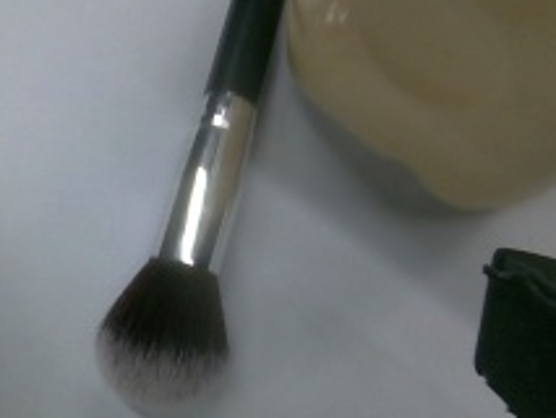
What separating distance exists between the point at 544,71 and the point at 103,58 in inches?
5.13

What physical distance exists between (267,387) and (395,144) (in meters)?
0.075

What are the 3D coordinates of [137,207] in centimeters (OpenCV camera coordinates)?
(-4.3, 0.0, 17.0)

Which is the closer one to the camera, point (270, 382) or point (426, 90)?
point (426, 90)

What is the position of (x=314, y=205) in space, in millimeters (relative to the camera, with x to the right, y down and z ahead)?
(10, -1, 173)

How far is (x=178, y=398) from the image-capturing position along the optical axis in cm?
13.8

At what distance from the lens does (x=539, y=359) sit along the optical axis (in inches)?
3.53

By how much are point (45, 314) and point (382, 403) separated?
0.326 feet

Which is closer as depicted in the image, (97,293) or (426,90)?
(426,90)

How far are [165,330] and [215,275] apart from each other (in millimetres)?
21

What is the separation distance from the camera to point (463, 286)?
0.169 metres

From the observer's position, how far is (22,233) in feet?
0.544

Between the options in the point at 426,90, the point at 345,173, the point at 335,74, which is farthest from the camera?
the point at 345,173

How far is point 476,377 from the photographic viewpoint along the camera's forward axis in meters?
0.163

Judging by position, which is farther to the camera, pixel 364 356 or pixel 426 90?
pixel 364 356

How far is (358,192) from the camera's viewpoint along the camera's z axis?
174 mm

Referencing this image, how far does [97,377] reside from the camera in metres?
0.157

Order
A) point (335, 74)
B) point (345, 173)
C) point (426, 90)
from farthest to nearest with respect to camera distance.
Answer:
point (345, 173) → point (335, 74) → point (426, 90)

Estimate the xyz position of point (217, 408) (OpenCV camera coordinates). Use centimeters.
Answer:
(-1.7, 5.6, 15.6)

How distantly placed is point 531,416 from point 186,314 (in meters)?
0.076

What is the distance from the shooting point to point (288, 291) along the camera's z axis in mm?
166

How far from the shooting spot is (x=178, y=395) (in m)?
0.138

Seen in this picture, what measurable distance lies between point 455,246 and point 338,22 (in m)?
0.075
